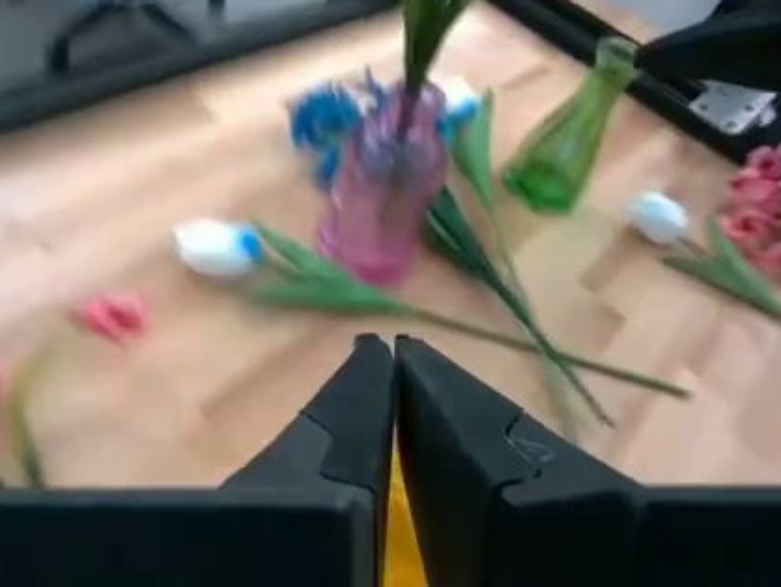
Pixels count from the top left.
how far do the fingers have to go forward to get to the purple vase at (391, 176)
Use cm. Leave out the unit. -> 23.0
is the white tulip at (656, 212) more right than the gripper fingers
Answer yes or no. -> Yes.
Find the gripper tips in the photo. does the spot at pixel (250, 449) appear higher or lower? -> Lower.
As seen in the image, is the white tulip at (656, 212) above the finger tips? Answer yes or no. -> Yes.
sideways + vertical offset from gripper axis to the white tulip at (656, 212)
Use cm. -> right: 23.3, down: 7.1
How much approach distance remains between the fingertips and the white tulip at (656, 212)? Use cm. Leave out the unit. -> 35.3
